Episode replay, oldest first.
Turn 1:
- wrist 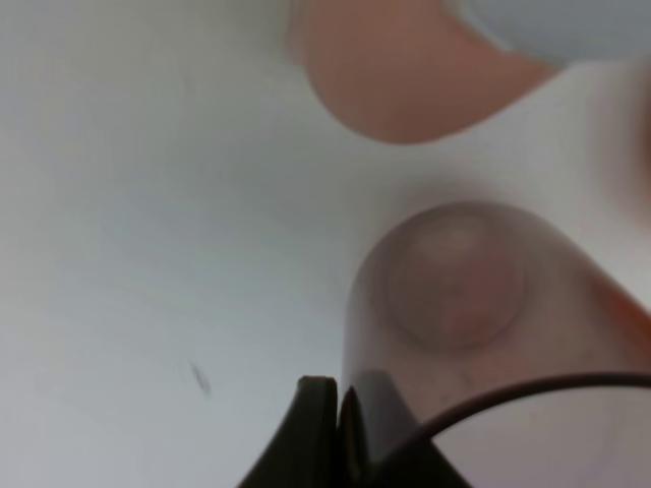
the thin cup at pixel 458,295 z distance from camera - 17.7 cm
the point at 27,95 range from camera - 14.9 cm
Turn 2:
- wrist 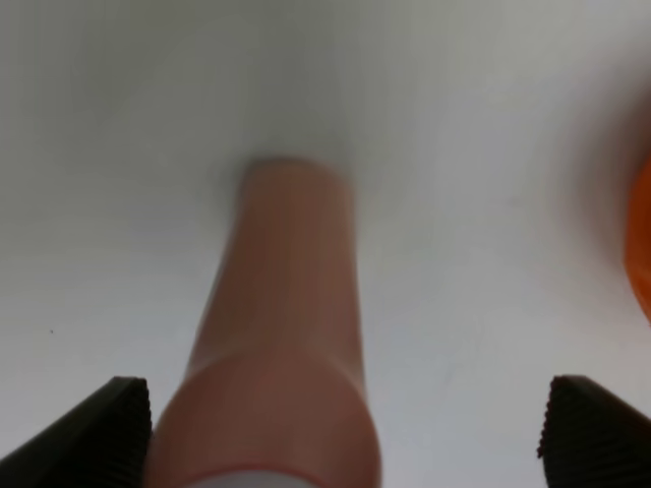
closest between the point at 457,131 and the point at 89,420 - the point at 89,420
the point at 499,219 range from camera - 15.8 cm
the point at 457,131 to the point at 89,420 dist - 10.1 cm
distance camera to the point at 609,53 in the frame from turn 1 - 15.7 cm
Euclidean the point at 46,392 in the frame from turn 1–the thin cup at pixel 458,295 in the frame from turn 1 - 12.2 cm
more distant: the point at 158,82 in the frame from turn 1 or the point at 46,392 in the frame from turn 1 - the point at 46,392 in the frame from turn 1
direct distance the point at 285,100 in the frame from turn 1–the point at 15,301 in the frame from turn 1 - 9.1 cm
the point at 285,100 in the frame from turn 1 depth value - 15.4 cm
